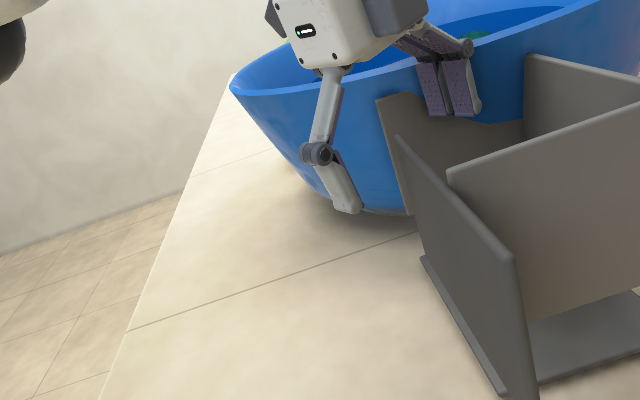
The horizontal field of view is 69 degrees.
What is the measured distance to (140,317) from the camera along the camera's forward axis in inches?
22.22

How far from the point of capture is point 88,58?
3.00m

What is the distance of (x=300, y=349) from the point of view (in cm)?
42.5

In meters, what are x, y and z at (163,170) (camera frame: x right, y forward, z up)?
(-1.138, 3.360, 0.215)

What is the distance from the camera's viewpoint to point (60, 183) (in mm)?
3317

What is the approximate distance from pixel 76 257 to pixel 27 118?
1012mm

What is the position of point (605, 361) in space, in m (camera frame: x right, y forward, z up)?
(0.192, 0.311, -0.109)

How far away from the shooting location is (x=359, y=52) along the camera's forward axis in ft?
0.91

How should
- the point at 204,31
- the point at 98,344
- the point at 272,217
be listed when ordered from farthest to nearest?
the point at 204,31, the point at 98,344, the point at 272,217

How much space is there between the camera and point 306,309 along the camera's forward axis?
0.47 m

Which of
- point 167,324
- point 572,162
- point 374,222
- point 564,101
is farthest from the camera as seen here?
point 374,222

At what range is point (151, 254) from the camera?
264.1 cm

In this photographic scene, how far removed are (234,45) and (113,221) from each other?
5.036 feet

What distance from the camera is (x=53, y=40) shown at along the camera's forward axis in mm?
2935

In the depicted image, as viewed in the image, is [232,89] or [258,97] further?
[232,89]

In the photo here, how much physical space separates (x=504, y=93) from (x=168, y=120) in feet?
10.18

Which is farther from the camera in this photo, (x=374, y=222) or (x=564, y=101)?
(x=374, y=222)

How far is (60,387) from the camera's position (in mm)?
1820

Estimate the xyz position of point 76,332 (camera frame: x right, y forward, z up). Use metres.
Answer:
(-1.133, 2.151, -0.617)

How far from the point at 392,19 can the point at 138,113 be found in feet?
10.58

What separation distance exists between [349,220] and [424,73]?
0.27 meters

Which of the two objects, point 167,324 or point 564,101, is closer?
point 564,101

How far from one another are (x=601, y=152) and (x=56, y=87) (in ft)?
11.34
